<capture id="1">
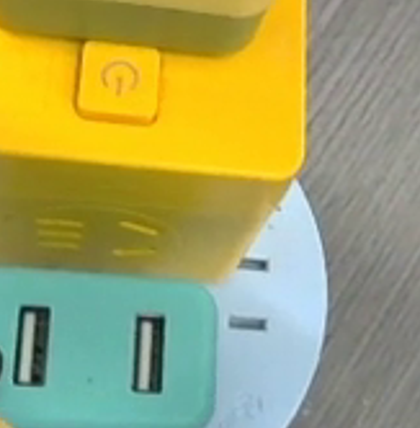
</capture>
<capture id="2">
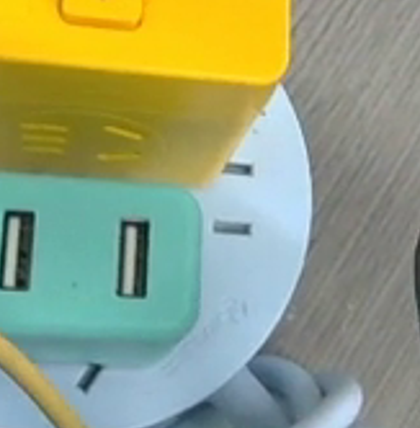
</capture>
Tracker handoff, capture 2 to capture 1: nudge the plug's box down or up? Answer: Down.
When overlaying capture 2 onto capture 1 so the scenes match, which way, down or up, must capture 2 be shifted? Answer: Down.
